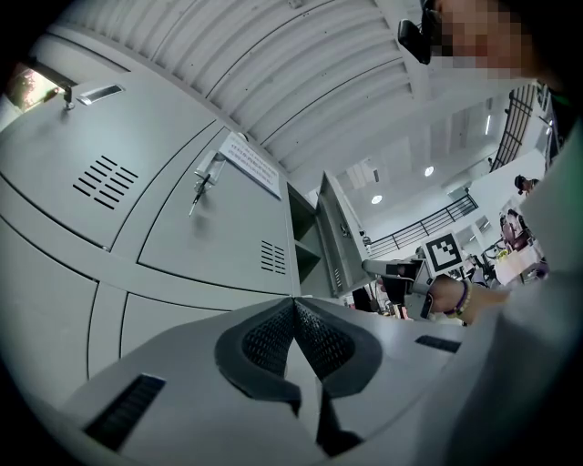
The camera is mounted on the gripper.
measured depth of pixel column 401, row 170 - 401.6 cm
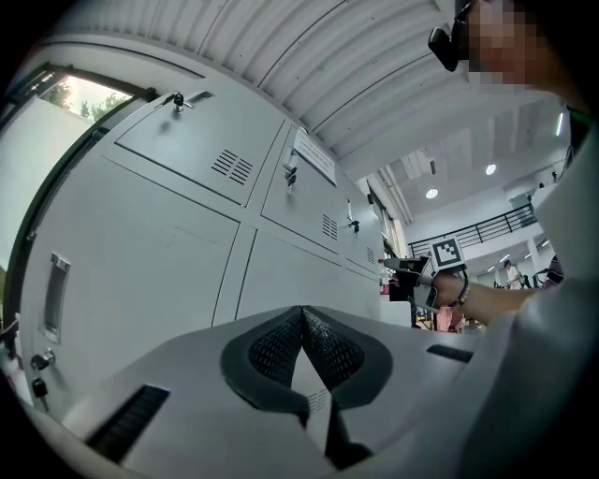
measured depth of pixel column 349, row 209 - 53.6 cm
